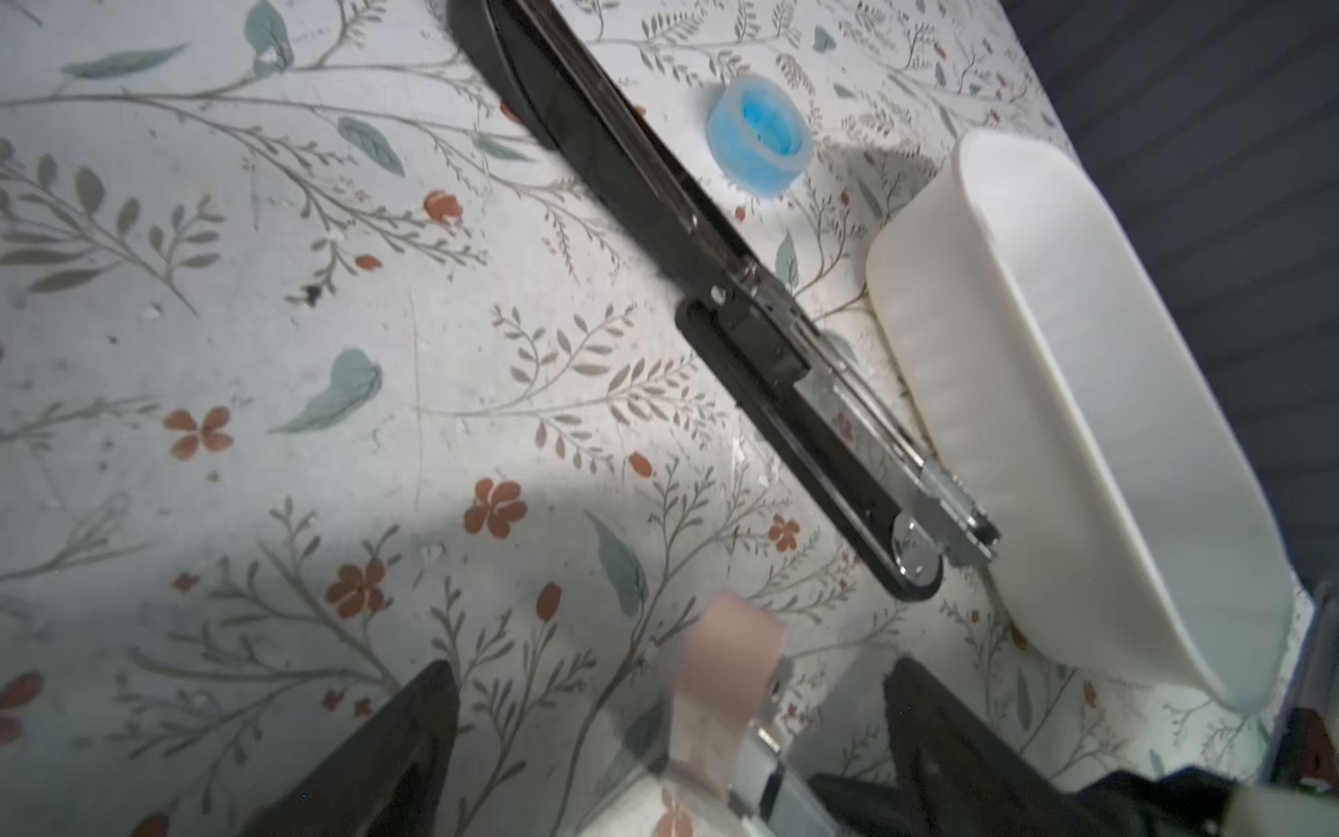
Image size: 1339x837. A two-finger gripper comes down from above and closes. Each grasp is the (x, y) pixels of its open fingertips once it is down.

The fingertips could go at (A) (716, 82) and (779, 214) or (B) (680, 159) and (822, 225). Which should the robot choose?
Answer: A

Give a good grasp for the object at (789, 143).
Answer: [[698, 90], [805, 201]]

